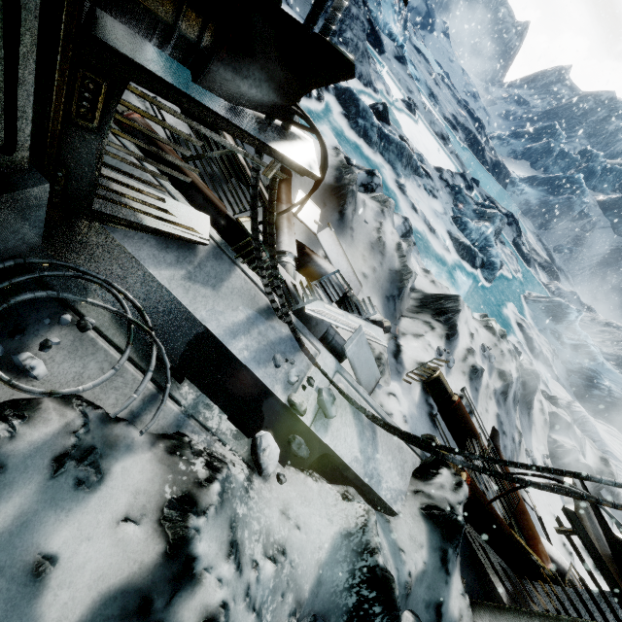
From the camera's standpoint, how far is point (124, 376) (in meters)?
1.41

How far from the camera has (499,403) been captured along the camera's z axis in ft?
14.3

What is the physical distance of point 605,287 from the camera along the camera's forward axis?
34406 mm

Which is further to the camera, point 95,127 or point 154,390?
point 154,390

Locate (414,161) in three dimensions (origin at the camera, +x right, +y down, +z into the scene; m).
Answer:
(3.53, -5.09, 10.62)

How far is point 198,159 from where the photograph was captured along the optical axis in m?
2.48

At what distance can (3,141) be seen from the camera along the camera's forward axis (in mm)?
982

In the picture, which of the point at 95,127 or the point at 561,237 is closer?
the point at 95,127

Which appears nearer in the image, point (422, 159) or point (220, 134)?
point (220, 134)

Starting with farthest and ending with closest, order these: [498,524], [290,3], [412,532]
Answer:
[290,3] → [498,524] → [412,532]

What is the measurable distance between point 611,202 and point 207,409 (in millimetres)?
52460

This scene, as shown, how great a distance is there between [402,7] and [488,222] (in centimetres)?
2153

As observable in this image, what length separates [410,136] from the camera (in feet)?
49.0

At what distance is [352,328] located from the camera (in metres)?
2.59

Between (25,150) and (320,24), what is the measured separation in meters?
13.3

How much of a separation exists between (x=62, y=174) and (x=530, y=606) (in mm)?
3981

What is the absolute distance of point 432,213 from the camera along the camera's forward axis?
10.4m

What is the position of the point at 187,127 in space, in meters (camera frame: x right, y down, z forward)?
(-1.08, -1.60, 2.71)

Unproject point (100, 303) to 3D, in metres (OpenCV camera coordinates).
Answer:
(-0.98, -0.03, 1.45)

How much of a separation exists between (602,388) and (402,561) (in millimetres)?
14809

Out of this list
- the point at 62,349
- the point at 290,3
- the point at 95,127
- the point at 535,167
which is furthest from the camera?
the point at 535,167

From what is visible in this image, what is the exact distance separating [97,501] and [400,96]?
69.2 feet

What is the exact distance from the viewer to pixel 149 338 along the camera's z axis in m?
1.55
